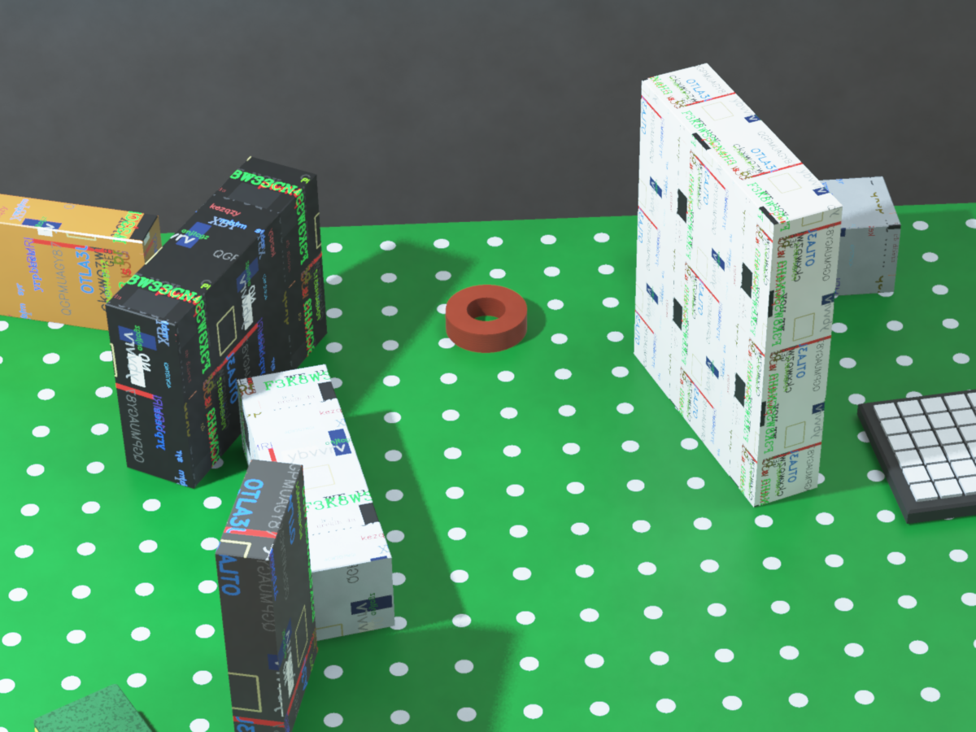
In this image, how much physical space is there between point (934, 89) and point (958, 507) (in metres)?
0.647

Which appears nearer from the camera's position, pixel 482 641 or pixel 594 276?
pixel 482 641

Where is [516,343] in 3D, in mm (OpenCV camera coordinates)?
(24, -18, 2073)

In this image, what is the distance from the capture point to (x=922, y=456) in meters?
1.933

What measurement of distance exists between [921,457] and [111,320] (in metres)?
0.619

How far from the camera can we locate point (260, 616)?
1.654 m

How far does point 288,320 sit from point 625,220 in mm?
350

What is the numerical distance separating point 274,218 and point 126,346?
157 mm

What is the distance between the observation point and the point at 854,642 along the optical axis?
180.3 cm

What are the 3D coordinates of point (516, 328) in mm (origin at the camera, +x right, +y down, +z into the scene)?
(23, -30, 2063)

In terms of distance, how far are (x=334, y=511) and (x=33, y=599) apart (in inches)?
9.15

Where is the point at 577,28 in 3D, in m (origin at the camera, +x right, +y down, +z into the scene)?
(0.083, -0.313, 2.361)

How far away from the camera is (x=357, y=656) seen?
5.901 feet

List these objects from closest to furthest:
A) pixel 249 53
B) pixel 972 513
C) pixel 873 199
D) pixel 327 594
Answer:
pixel 327 594
pixel 972 513
pixel 873 199
pixel 249 53

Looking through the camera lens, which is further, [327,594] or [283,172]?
[283,172]

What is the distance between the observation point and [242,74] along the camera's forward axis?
2.375m

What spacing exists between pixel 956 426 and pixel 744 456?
0.591 feet

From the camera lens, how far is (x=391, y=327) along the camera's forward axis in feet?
6.867

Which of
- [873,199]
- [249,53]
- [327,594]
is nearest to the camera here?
[327,594]

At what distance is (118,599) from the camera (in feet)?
6.059

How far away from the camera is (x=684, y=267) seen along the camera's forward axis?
1916mm

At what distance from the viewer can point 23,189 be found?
244.6 centimetres

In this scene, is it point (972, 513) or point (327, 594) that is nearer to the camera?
point (327, 594)
